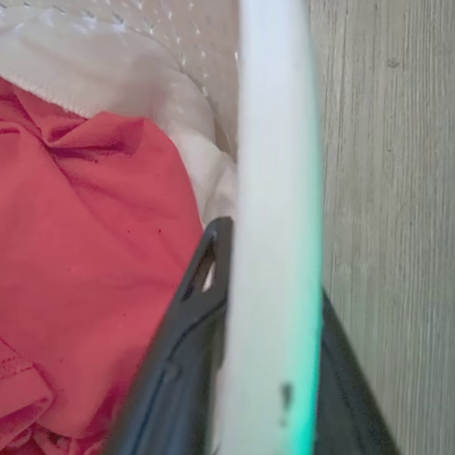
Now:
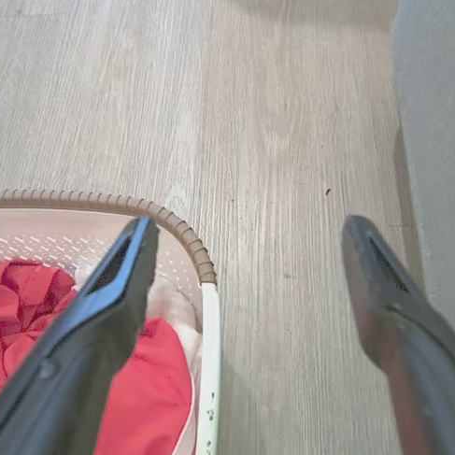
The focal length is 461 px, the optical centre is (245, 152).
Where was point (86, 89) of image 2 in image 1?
out of view
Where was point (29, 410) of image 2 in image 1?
on the gripper
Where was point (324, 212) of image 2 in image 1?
out of view
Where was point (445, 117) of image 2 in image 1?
out of view
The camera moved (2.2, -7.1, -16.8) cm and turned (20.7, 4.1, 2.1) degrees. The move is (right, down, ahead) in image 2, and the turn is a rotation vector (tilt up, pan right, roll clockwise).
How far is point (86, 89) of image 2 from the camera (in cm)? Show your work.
In image 1: out of view, so can't triangulate
Depth ≈ 54.9 cm
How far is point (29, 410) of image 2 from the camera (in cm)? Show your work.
In image 1: it moves with the camera, so can't triangulate
Depth ≈ 6.4 cm
